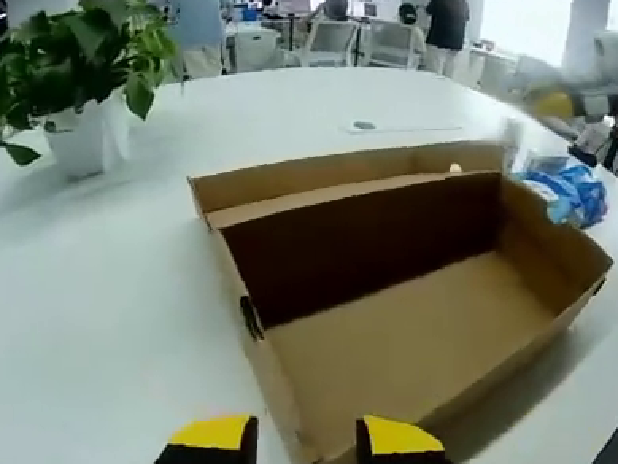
Query: Is the spot at pixel [455, 261] more than 100 millimetres from where the picture was taken?
1. No
2. Yes
Result: 2
Query: Quick check: how far is the spot at pixel [280, 280] from the spot at pixel [356, 386]?
1. 98 millimetres
2. 201 millimetres
Result: 1
Query: How far is the spot at pixel [480, 181] from where the picture was taken?
1. 298 millimetres
2. 578 millimetres
3. 1121 millimetres
Result: 1
